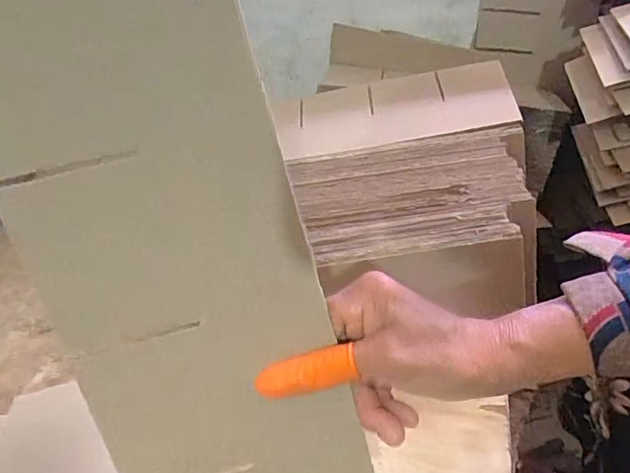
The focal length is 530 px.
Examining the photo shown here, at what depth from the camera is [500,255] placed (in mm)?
469

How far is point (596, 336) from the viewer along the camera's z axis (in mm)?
275

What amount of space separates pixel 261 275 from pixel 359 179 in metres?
0.309

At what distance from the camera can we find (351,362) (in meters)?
0.285

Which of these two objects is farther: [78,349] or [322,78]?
[322,78]

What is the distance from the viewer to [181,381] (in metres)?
0.303

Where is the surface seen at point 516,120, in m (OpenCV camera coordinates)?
(0.237, -0.137, 0.591)

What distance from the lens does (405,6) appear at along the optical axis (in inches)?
31.19

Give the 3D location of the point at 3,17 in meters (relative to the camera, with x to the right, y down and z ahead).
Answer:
(-0.131, -0.095, 0.256)

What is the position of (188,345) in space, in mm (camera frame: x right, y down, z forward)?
(-64, 57, 296)

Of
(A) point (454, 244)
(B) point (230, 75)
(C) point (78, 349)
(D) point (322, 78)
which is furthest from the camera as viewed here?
(D) point (322, 78)

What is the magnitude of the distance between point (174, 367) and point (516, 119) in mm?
473

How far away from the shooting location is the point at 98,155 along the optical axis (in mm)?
271

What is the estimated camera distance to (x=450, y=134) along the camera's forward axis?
23.55 inches

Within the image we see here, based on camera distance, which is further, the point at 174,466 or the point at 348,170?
the point at 348,170

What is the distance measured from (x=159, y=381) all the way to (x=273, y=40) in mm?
671

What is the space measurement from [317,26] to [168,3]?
0.611 metres

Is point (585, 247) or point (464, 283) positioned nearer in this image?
point (585, 247)

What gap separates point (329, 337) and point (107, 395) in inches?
4.65

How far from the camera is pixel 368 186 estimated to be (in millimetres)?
566

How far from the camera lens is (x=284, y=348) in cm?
29.8

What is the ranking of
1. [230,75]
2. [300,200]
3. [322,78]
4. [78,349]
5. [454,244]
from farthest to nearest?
[322,78]
[300,200]
[454,244]
[78,349]
[230,75]

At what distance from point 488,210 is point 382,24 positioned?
430mm
